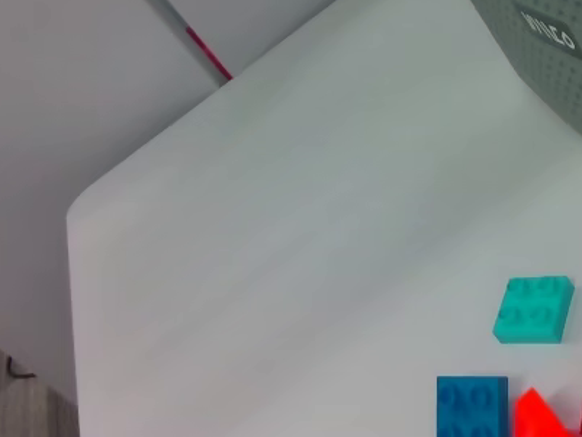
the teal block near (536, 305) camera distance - 40.2 centimetres
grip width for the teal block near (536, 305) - 3.2 centimetres
